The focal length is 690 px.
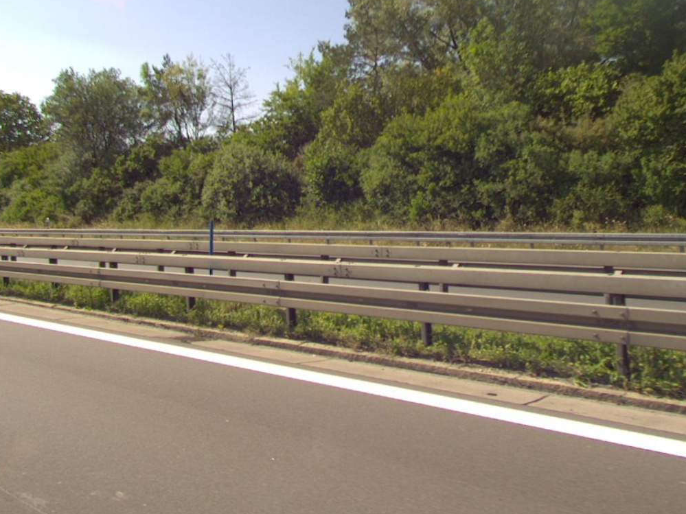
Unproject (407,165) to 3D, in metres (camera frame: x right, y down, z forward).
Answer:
(2.84, -3.94, 30.25)

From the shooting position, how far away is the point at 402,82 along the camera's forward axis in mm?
33402

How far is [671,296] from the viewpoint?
18.3 feet

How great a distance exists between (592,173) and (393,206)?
8534 millimetres

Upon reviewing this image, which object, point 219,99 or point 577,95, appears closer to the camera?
point 577,95

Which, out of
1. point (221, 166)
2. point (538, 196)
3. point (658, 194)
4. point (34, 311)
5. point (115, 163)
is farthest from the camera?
point (115, 163)

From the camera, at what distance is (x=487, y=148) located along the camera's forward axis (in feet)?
86.9

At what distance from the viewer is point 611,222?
23724 mm

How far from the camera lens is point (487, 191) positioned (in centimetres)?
2637

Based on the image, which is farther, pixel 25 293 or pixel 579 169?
pixel 579 169

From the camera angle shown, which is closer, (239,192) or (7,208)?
(239,192)

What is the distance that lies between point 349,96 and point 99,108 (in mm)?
24531

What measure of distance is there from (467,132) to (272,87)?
14.9 m

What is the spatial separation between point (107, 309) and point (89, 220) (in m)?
38.8

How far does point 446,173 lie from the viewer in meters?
27.6

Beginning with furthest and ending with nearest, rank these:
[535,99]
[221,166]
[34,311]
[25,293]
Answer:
[221,166]
[535,99]
[25,293]
[34,311]

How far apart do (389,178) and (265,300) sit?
21825 mm

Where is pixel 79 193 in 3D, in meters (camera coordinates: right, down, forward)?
(-18.18, -4.31, 46.41)

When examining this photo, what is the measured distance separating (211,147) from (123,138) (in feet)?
32.8

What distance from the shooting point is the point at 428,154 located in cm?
2859

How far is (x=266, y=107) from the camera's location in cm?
4038

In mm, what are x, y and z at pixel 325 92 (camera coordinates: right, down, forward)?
(-1015, -9280, 39199)

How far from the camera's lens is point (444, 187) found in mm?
28333
